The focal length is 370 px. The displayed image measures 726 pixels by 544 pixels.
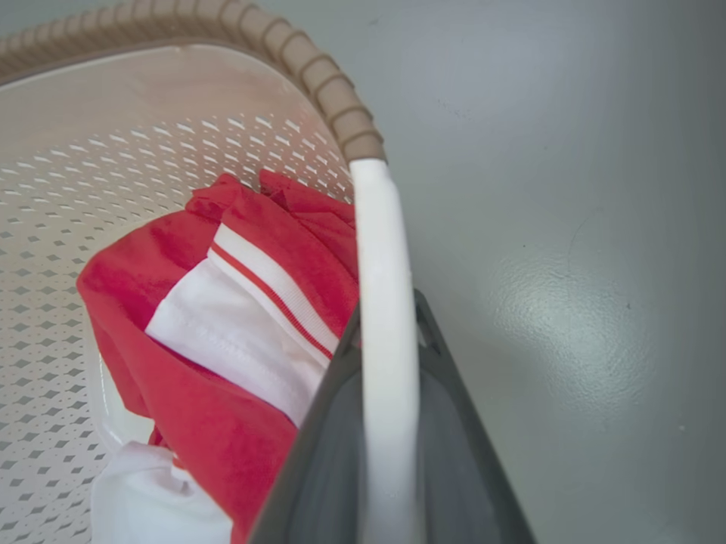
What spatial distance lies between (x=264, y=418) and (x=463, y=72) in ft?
0.711

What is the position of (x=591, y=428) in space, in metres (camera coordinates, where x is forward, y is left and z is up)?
(0.190, -0.121, -0.084)

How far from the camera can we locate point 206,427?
0.465 feet

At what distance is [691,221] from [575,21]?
12.9cm

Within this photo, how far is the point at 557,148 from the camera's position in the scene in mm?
202

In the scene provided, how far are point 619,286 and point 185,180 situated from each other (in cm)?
23.7

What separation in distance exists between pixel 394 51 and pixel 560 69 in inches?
3.95

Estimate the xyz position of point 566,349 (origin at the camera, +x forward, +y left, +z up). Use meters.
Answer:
(0.196, -0.110, -0.042)

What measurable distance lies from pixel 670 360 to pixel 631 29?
182 millimetres

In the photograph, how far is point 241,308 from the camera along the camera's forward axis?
16.0cm

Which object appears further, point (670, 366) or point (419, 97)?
point (419, 97)

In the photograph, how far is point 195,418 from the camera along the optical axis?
144 millimetres

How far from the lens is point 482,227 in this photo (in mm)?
211

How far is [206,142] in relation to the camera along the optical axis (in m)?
0.173

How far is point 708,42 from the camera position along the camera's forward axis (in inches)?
7.12

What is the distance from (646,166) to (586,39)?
8.0 centimetres

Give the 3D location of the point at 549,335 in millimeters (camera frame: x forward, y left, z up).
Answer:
(198, -102, -35)

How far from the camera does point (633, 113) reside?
19.1 centimetres

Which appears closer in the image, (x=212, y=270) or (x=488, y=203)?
(x=212, y=270)

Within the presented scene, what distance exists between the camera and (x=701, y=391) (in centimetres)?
17.4
